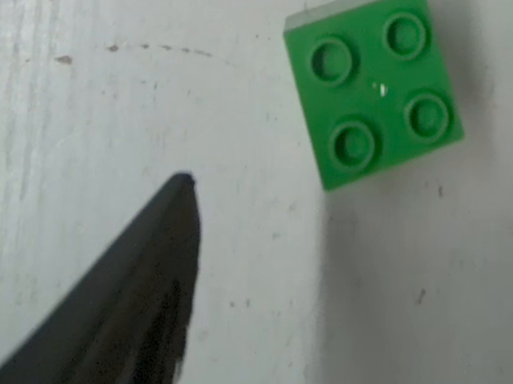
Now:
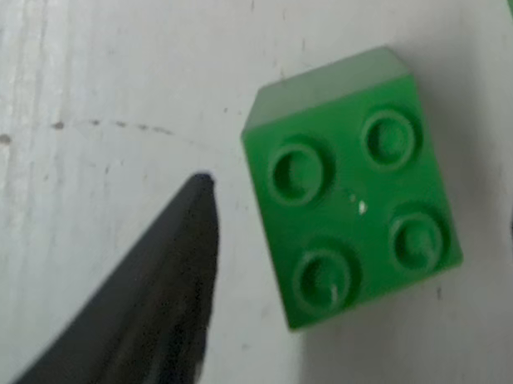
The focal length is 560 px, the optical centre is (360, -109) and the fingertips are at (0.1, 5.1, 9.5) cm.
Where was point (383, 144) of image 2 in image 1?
[400, 39]
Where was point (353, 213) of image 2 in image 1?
[375, 95]
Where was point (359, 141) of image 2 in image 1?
[380, 36]
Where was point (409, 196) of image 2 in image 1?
[421, 83]
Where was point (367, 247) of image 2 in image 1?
[387, 121]
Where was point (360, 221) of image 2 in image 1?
[381, 101]
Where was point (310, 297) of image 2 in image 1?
[342, 159]
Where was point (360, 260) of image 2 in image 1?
[382, 131]
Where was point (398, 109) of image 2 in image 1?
[411, 11]
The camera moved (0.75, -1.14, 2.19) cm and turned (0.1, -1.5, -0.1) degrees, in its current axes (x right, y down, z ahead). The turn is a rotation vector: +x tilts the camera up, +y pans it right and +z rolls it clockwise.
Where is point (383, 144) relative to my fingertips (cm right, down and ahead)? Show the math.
In image 1: (400, 39)
Lens distortion: small
With the camera's turn undone = (400, 39) rotated by (-0.1, 1.5, 0.1) degrees = (415, 40)
Parallax in y = 40 - 144 = -104 px
Pixels from centre = 40 - (-109) = 149 px
Depth = (focal length × move down - pixels from centre × move ahead) / parallax = (560 × (-1.14) - 149 × 2.19) / (-104) = (-638.4 - 326.31) / (-104) = -964.71 / (-104) = 9.3 cm
Right of the camera ≈ 0.4 cm
Down from the camera ≈ 3.9 cm
Offset = (right, down, depth) - fingertips = (0.4, 3.9, 9.3) - (0.1, 5.1, 9.5) = (0.3, -1.2, -0.2) cm
Is that point where the fingertips would close? maybe
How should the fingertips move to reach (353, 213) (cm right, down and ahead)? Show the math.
In image 1: (375, 95)
Lens distortion: small
With the camera's turn undone = (375, 95) rotated by (-0.1, 1.5, 0.1) degrees = (389, 96)
Parallax in y = 96 - 213 = -117 px
Pixels from centre = 96 - (-109) = 205 px
Depth = (focal length × move down - pixels from centre × move ahead) / parallax = (560 × (-1.14) - 205 × 2.19) / (-117) = (-638.4 - 448.95) / (-117) = -1087.35 / (-117) = 9.3 cm
Right of the camera ≈ -0.1 cm
Down from the camera ≈ 5.0 cm
Offset = (right, down, depth) - fingertips = (-0.1, 5.0, 9.3) - (0.1, 5.1, 9.5) = (-0.2, -0.1, -0.2) cm
Is that point where the fingertips would close? yes
